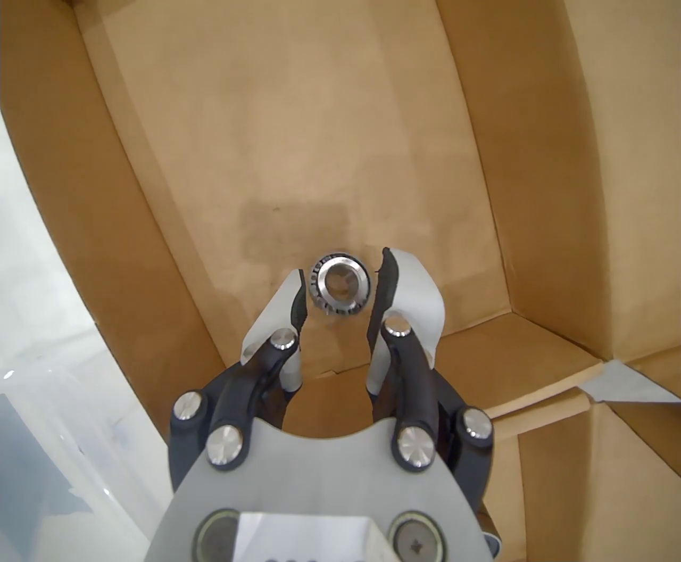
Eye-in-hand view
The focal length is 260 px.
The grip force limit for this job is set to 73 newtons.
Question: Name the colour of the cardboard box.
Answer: brown

Question: Depth estimate for the small metal bearing at pixel (320, 285), please.
Answer: approx. 15 cm

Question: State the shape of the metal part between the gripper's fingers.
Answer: round, like a ring

Question: From the spot at (184, 410), how far is the small metal bearing at pixel (320, 285)?
Answer: approx. 9 cm

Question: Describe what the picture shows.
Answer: A two-fingered robot gripper is positioned over a small metal ring-shaped part in a cardboard box.

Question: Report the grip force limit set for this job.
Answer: The grip force limit is 73 newtons.

